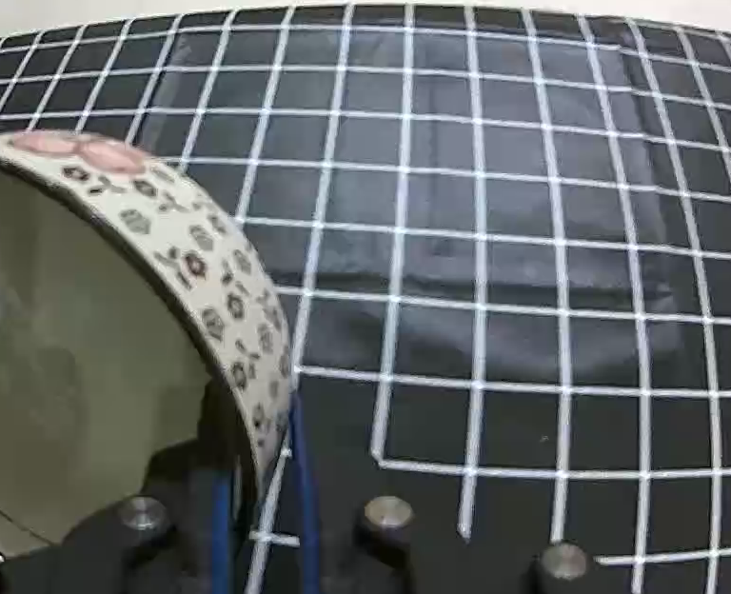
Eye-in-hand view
Could you tell me how far apart the spot at column 133, row 195 and the spot at column 689, row 429 really are? Reply in plain English.
The distance from the spot at column 133, row 195 to the spot at column 689, row 429 is 32.8 centimeters.
Looking at this photo, what's the depth of the spot at column 133, row 195? Reply in plain English.
From the viewpoint of this photo, the spot at column 133, row 195 is 8.4 centimeters away.
In this picture, how far from the camera is the spot at column 341, row 251? Reply in plain English.
The camera sees the spot at column 341, row 251 at a depth of 35.4 centimeters.
How far away does the spot at column 681, row 403 sit from the point where this was shot? Reply in plain English.
From the lens, the spot at column 681, row 403 is about 30.5 centimeters away.
So which is further, the spot at column 233, row 72 or the spot at column 456, row 418? Reply in plain English.
Between the spot at column 456, row 418 and the spot at column 233, row 72, the one that lies farther from the camera is the spot at column 233, row 72.
